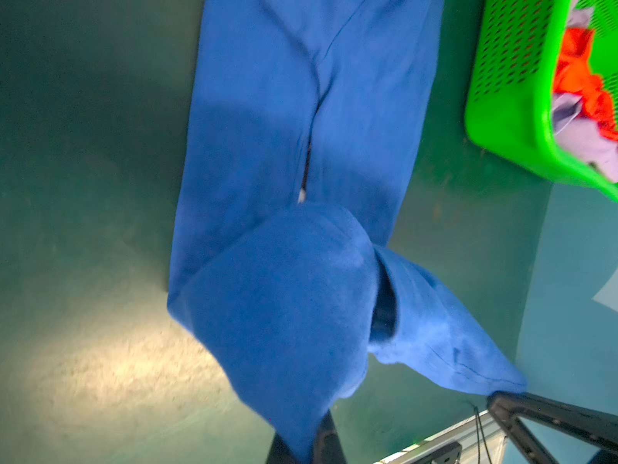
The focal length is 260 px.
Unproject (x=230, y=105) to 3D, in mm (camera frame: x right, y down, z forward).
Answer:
(-58, -87, 192)

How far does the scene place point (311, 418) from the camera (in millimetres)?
77

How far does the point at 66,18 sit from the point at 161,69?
0.161 feet

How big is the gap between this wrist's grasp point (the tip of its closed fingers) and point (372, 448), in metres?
0.357

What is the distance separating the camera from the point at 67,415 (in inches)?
6.89

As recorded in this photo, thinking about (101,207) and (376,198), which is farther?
(376,198)

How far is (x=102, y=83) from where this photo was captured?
15.9 cm

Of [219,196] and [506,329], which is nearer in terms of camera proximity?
[219,196]

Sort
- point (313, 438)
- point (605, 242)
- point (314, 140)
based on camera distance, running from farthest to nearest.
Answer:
point (605, 242)
point (314, 140)
point (313, 438)

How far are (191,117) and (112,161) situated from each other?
0.188 feet

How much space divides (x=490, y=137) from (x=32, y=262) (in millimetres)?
441

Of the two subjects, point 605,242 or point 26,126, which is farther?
point 605,242

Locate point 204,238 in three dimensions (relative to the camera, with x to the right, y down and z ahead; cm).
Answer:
(-8.0, 0.5, 19.6)

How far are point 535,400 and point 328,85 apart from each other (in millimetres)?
264

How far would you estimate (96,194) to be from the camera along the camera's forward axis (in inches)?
6.53

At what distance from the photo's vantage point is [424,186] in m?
0.323

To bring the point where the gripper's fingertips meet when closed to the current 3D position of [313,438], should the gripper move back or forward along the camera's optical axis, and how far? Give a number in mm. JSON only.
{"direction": "back", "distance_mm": 24}

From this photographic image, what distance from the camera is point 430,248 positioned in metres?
0.349

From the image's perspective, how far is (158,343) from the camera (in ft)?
0.647

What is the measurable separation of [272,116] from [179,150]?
0.075 m

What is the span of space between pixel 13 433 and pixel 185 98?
0.235 metres

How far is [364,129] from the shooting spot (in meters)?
0.249

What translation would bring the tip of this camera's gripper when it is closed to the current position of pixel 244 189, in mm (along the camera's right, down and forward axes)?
(-49, -83, 111)

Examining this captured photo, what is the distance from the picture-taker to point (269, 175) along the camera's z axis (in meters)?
0.213

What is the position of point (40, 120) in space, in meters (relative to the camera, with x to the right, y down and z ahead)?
(-0.156, -0.060, 0.148)

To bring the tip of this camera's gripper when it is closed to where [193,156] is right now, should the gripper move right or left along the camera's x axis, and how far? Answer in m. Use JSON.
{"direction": "left", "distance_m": 0.081}

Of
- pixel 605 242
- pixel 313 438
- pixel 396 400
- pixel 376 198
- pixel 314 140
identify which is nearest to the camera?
pixel 313 438
